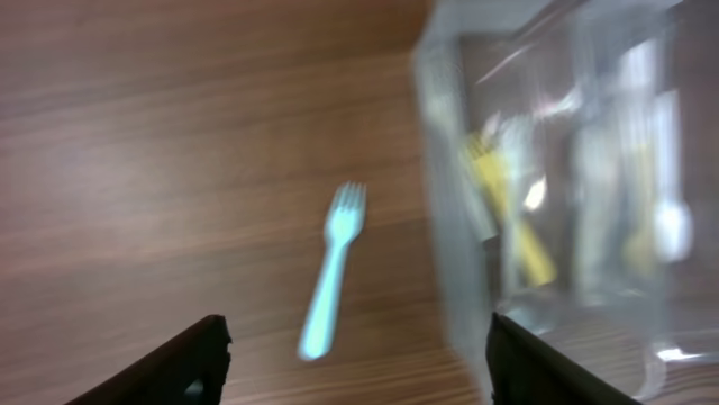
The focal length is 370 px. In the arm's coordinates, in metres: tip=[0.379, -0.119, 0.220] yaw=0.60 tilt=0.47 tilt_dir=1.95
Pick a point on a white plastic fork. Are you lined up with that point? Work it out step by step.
White plastic fork: pixel (345, 215)
Going straight down, the gripper lands at: (329, 241)
Gap right in the image ≈ 0.014 m
Gap up in the image ≈ 0.023 m
Image right, in the arm's axes = (cos(yaw), sin(yaw)) = (cos(0.60), sin(0.60)) = (0.825, 0.565)
Image up, in the arm's axes = (-sin(yaw), cos(yaw)) = (-0.565, 0.825)
Move = gap right × image right + gap up × image up = 0.014 × (0.825, 0.565) + 0.023 × (-0.565, 0.825) = (-0.001, 0.027) m
New position = tip + move = (0.379, -0.119) + (-0.001, 0.027) = (0.378, -0.092) m
Length of the move = √((-0.001)² + 0.027²) = 0.027 m
Lined up (within 0.02 m)? 0.027 ≥ 0.02, so no
